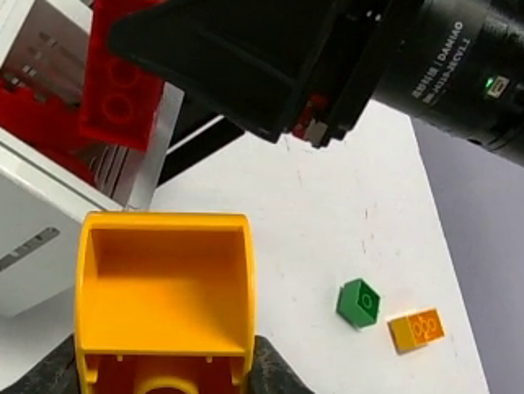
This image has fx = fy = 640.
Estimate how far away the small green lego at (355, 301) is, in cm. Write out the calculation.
Actual size: about 4.4 cm
Endpoints: (341, 287), (376, 322)
Apparent size = sqrt((376 - 341)^2 + (322 - 287)^2) = 49 px
Distance = focal length * actual size / apparent size = 640 * 4.4 / 49 = 57.5 cm
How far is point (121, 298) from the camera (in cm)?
12.8
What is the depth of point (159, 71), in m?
0.25
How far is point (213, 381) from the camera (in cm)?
13.4
